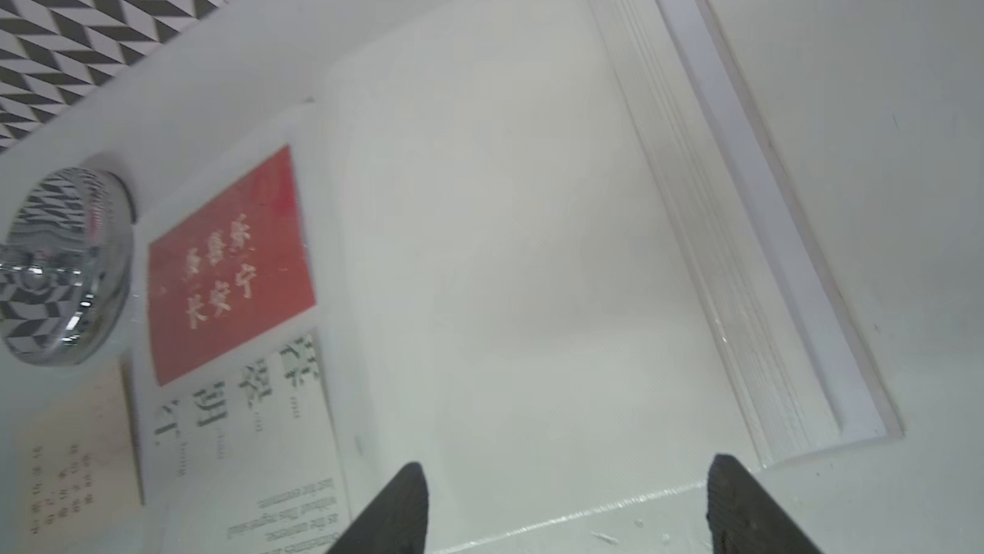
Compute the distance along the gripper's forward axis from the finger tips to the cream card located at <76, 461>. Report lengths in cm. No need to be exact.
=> 14
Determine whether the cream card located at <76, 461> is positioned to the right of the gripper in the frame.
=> Nope.
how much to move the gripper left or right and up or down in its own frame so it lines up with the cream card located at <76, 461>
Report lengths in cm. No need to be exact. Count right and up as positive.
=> -34, -18
